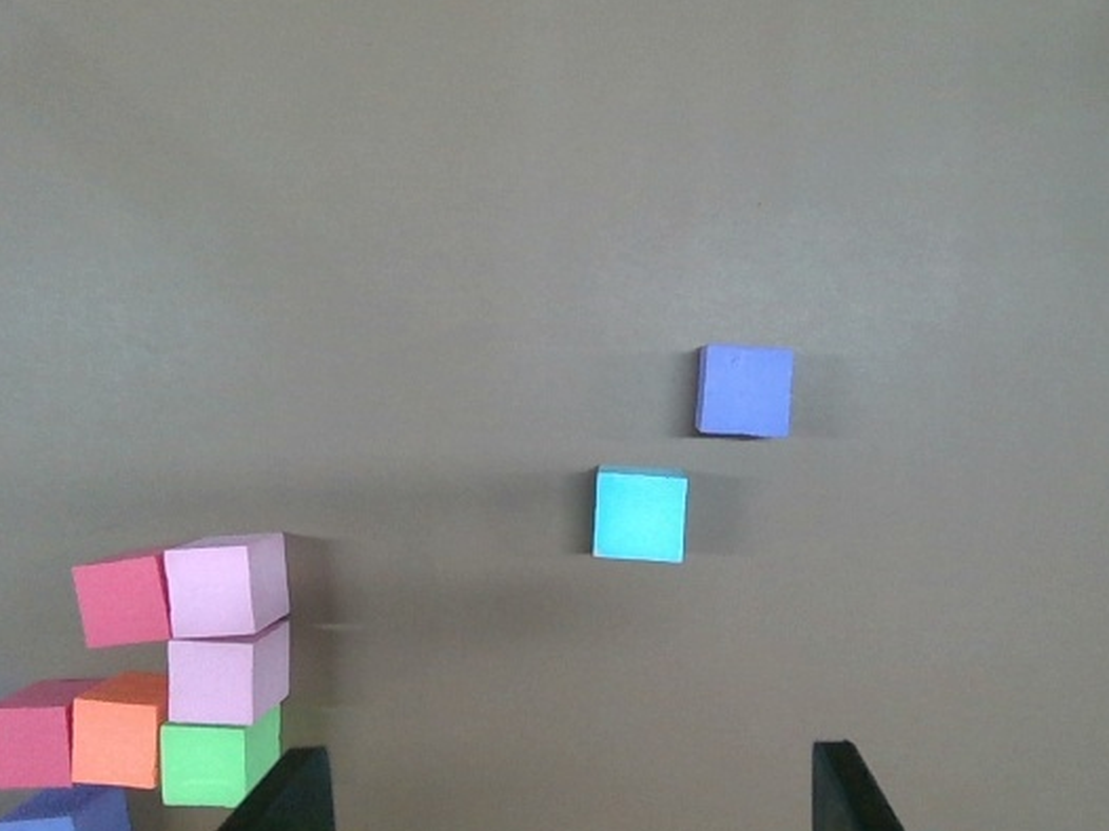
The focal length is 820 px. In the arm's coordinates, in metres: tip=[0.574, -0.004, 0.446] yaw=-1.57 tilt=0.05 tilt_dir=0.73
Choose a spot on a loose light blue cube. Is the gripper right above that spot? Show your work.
Loose light blue cube: pixel (644, 517)
Going straight down, the gripper lands at: (626, 501)
Error right in the picture ≈ 0.011 m
Error up in the picture ≈ -0.011 m
Picture right, in the arm's axes = (cos(yaw), sin(yaw)) = (cos(-1.57), sin(-1.57)) = (0.001, -1.000)
Picture up, in the arm's axes = (-sin(yaw), cos(yaw)) = (1.000, 0.001)
Move = error right × picture right + error up × picture up = 0.011 × (0.001, -1.000) + (-0.011) × (1.000, 0.001) = (-0.011, -0.011) m
Goal = tip + move = (0.574, -0.004) + (-0.011, -0.011) = (0.563, -0.015) m
Length of the move = √((-0.011)² + (-0.011)²) = 0.016 m
Lined up (within 0.02 m)? 0.016 < 0.02, so yes
